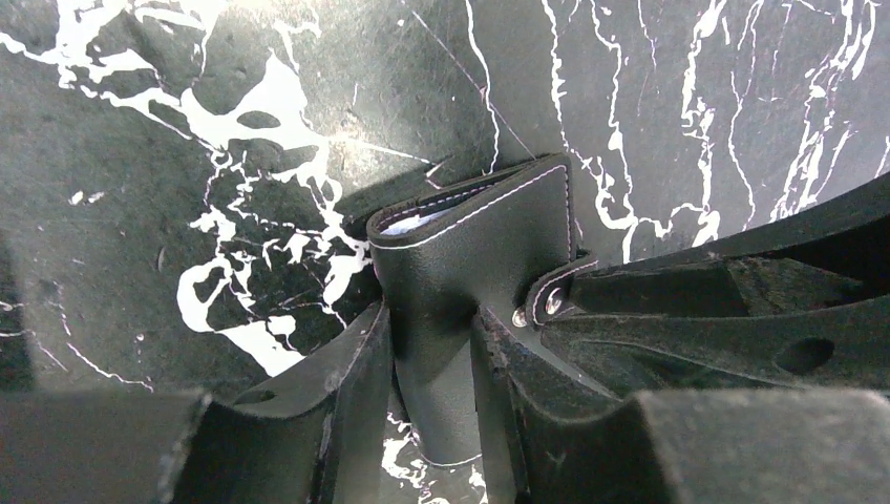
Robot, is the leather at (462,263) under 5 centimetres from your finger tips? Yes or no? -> Yes
